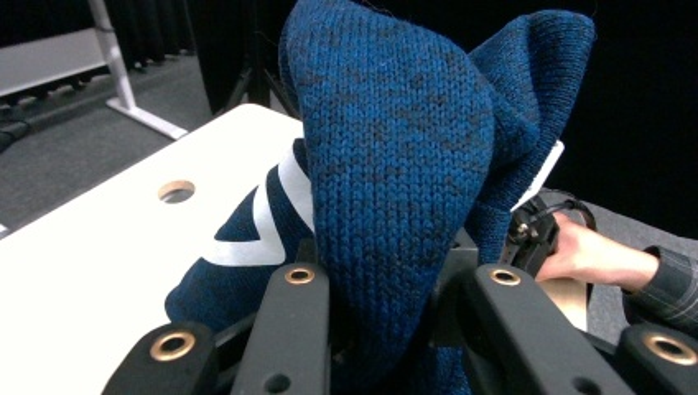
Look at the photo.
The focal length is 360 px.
Give an estimate of the distance between the spot seen at (x=412, y=165) and the pale tabletop seen at (x=101, y=239). Use cm.
44.5
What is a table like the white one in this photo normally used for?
It is normally used as a flat surface to put things on or work at.
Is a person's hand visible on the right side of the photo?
Yes, a hand is visible.
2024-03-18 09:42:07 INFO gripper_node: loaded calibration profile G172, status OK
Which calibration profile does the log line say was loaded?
Profile G172
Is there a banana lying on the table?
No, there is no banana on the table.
Of the pale tabletop seen at (x=101, y=239) and the spot seen at (x=412, y=165), which is a longer way from the camera?
pale tabletop
